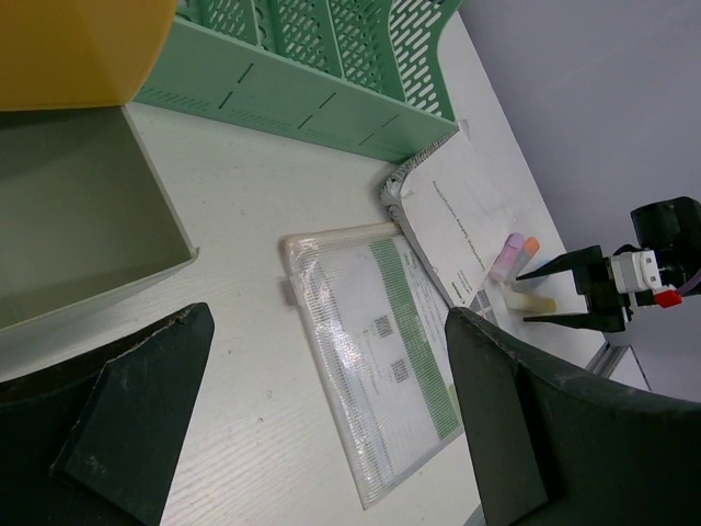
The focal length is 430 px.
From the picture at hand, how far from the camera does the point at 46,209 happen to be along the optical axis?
24.0cm

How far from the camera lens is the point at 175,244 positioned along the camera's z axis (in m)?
0.224

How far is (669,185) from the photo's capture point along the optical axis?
703 mm

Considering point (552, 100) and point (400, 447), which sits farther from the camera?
point (552, 100)

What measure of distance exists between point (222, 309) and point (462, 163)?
16.50 inches

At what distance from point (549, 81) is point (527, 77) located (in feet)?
0.138

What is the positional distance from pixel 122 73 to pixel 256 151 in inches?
7.73

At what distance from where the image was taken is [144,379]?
103 millimetres

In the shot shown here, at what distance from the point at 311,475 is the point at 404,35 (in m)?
0.489

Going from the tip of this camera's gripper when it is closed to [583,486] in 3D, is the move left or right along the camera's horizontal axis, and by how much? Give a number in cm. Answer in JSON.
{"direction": "right", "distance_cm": 4.3}

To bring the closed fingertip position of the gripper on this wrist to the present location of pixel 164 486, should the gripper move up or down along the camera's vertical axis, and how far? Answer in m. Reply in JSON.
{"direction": "down", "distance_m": 0.042}

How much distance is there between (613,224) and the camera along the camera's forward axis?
0.772 metres

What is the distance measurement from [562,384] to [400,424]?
1.120 feet

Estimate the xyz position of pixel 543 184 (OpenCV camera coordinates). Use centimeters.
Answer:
(39.3, -16.1, 83.4)

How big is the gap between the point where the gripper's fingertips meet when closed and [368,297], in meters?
0.271

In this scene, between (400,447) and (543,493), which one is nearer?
(543,493)

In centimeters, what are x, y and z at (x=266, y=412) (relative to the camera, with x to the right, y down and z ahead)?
(-5.7, 10.9, 32.3)

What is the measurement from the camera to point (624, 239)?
2.517 feet

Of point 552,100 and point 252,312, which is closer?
point 252,312

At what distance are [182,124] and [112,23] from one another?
0.624 feet

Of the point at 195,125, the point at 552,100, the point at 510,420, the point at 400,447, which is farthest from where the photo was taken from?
the point at 552,100

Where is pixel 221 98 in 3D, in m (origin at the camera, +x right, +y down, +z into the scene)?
(-0.098, -0.137, 0.348)

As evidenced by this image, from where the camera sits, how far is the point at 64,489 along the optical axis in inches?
2.95

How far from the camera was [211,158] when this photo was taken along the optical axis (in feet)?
1.185

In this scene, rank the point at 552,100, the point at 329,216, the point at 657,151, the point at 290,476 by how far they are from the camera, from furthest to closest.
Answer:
the point at 552,100
the point at 657,151
the point at 329,216
the point at 290,476

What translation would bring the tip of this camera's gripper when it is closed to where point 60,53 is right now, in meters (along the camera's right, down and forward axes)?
(-0.107, -0.102, 0.020)

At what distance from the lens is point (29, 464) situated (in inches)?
2.61
